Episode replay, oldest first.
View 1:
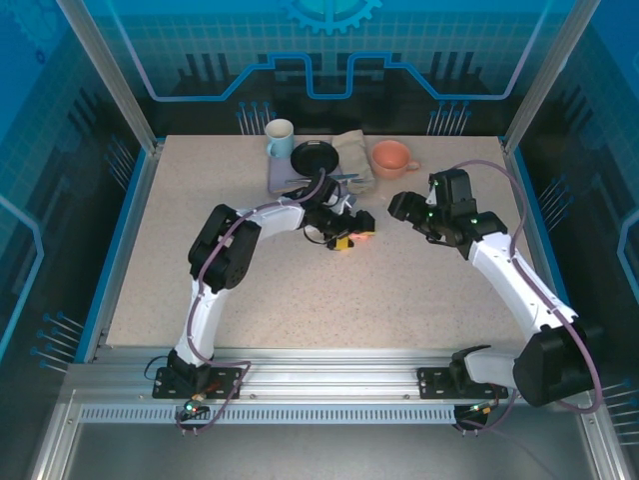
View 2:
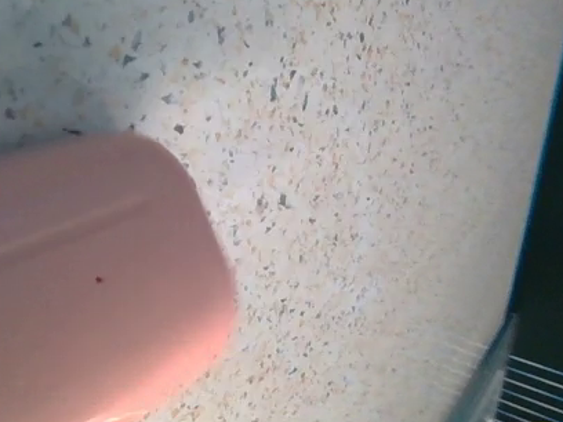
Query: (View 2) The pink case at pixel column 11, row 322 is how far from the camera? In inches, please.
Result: ~2.5 inches.
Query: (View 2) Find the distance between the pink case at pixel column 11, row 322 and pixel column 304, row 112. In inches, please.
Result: ~4.2 inches.
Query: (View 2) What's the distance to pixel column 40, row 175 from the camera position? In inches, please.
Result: ~2.9 inches.
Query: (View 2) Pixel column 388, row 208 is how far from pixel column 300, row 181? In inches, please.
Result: ~2.9 inches.
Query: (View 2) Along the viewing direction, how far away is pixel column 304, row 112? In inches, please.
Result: ~6.1 inches.
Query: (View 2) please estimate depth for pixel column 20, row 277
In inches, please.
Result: ~2.6 inches.
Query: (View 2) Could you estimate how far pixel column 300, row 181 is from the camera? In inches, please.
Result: ~6.4 inches.
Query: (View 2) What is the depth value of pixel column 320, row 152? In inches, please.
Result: ~6.6 inches.
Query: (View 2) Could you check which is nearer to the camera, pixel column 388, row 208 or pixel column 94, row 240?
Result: Pixel column 94, row 240.
